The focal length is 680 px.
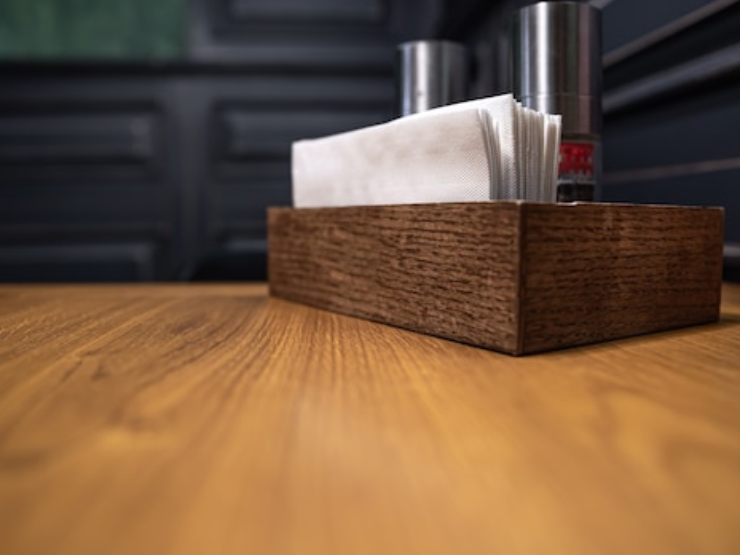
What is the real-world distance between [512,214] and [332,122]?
4.45 feet

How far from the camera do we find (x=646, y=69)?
781 mm

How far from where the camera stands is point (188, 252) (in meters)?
1.57

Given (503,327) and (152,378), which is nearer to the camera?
(152,378)

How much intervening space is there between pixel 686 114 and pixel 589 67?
353 mm

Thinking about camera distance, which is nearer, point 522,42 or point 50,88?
point 522,42

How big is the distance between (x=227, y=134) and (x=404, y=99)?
3.63 feet

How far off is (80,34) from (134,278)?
561mm

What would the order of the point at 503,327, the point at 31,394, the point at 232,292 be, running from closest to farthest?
the point at 31,394
the point at 503,327
the point at 232,292

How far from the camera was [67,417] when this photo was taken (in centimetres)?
21

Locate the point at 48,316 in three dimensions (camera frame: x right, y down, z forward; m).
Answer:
(-0.20, 0.02, 0.43)

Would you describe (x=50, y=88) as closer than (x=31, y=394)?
No

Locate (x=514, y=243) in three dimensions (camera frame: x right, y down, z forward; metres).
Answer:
(0.06, -0.01, 0.30)

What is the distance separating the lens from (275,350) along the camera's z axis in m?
0.31

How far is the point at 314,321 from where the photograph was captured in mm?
401

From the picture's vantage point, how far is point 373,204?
41 cm

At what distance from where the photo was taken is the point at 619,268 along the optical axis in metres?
0.34

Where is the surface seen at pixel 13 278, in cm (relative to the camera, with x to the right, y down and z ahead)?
(-80, 0, 152)

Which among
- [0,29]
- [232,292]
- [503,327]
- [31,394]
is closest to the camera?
[31,394]

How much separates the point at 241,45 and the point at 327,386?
4.81 feet

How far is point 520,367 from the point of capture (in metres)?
0.27

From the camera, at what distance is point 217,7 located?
5.09 feet

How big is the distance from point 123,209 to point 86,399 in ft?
4.65
